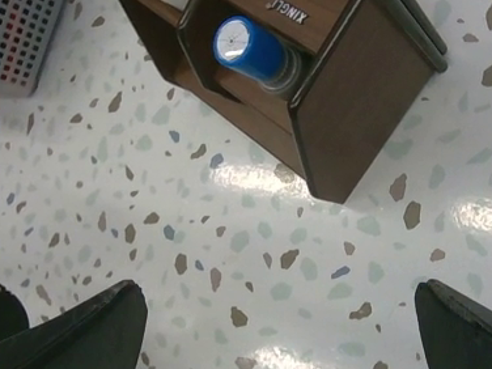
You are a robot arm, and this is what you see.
Operator: distance gripper fingertips→the dark brown wooden desk organizer near (x=359, y=73)?
Robot: Approximately 0.19m.
